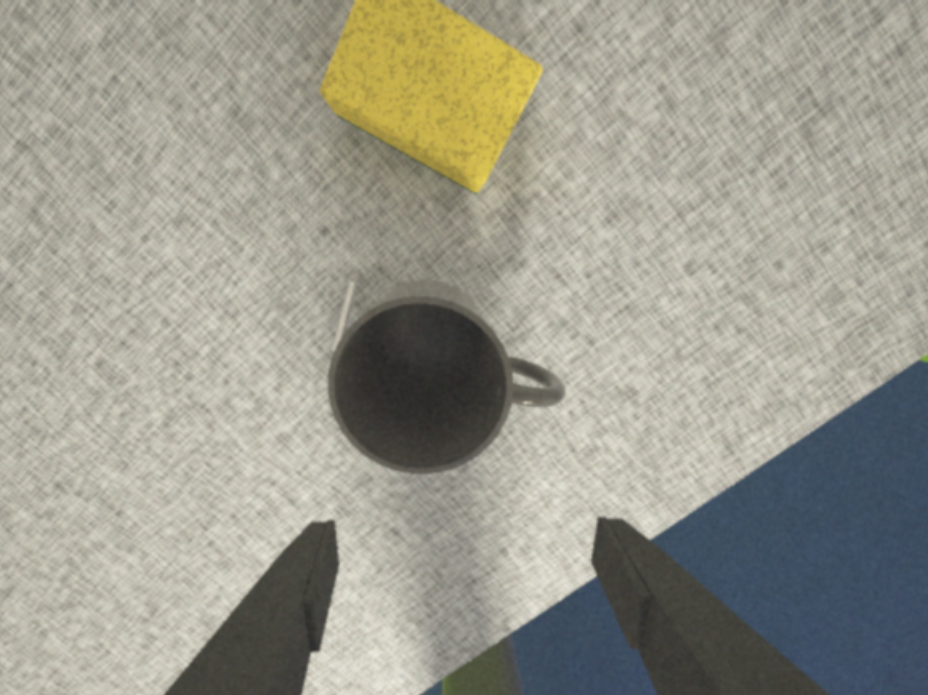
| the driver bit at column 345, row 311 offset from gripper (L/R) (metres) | left: 0.06 |
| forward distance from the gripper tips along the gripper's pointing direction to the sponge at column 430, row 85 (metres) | 0.18 |
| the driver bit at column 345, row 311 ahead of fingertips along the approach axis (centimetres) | 20 |
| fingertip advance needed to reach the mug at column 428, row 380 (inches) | 8 |
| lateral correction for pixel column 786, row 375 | right |
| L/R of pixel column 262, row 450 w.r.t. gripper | left |
